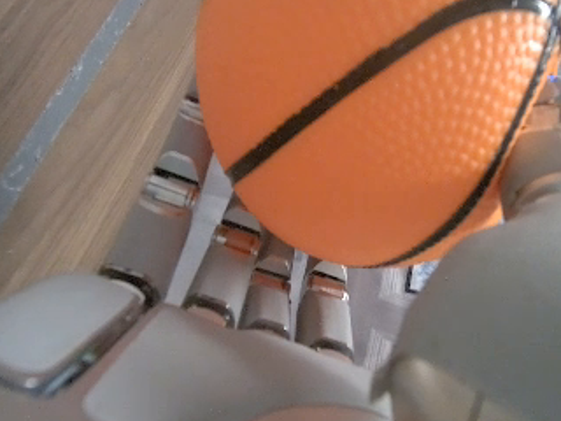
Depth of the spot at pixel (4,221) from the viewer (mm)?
248 mm
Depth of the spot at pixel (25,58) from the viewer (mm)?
243 mm
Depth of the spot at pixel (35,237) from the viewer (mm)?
275 mm
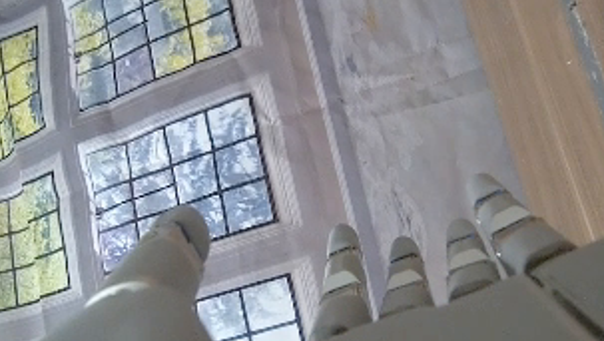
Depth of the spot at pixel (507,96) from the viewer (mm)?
467 mm
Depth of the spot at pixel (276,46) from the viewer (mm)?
617 mm
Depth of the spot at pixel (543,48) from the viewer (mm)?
340 mm
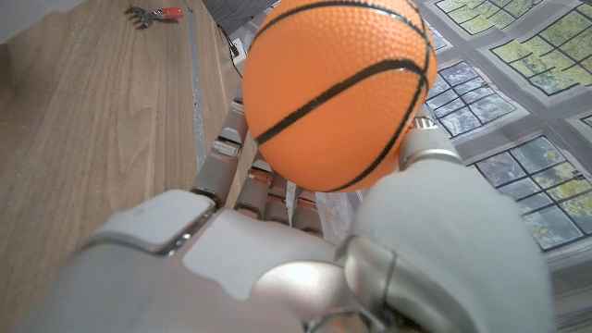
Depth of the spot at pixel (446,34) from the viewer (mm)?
554 mm
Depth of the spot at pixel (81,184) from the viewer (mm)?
150 mm
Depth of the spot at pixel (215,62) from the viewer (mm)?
562 mm
